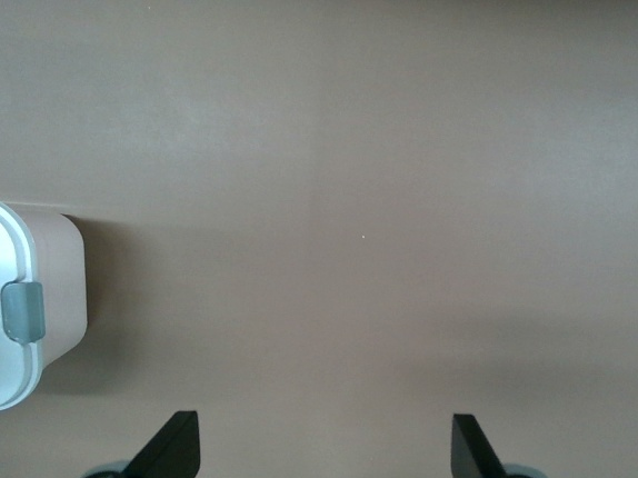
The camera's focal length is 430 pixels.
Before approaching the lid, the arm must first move 34cm to the left and 1cm up.
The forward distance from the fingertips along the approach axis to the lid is 28cm.
